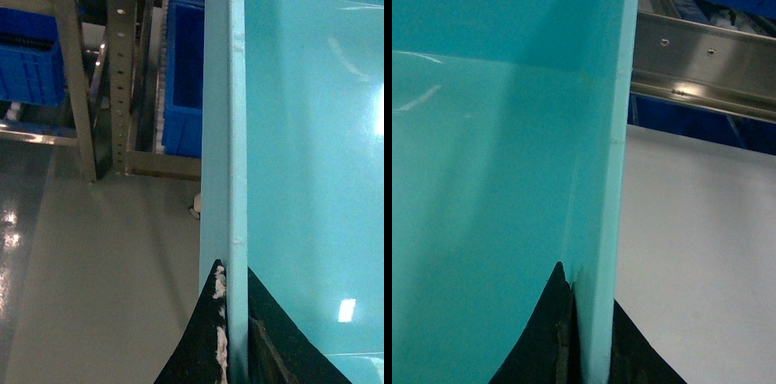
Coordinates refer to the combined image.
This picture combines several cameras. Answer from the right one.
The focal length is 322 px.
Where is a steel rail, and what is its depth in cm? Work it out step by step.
Position in the image: (713, 67)
Endpoints: (707, 108), (723, 28)
Apparent span = √((723 − 707)² + (108 − 28)²) = 82 px
Real span ≈ 10.8 cm
Distance = focal length × real span ÷ apparent span = 322 × 10.8 ÷ 82 = 42.4 cm
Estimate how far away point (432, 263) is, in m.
0.165
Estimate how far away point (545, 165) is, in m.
0.180
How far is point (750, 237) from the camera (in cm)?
43.0
